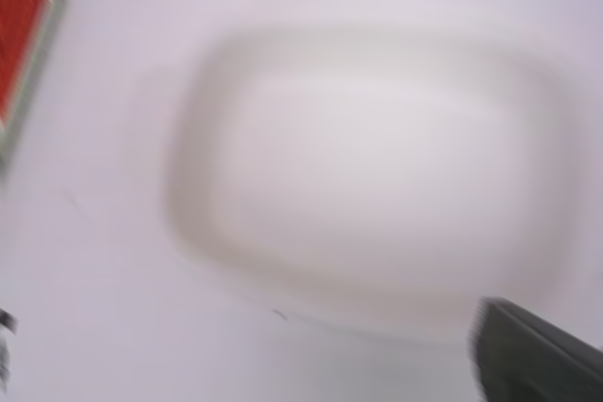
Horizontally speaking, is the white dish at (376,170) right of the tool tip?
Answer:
yes
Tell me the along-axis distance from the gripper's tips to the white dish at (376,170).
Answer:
6.2 inches
